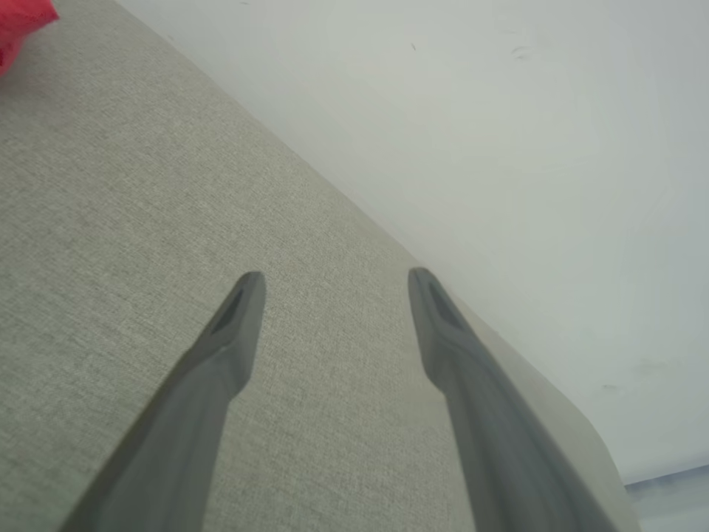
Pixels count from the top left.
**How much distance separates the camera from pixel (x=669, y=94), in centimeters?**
48.6cm

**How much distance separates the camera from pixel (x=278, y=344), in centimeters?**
23.6cm

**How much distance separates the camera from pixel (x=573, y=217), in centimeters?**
60.8cm

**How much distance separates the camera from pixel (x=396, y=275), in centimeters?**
40.9cm

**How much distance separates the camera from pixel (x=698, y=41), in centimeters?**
44.5cm

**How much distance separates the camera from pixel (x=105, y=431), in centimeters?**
15.4cm

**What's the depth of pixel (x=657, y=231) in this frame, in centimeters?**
60.7cm

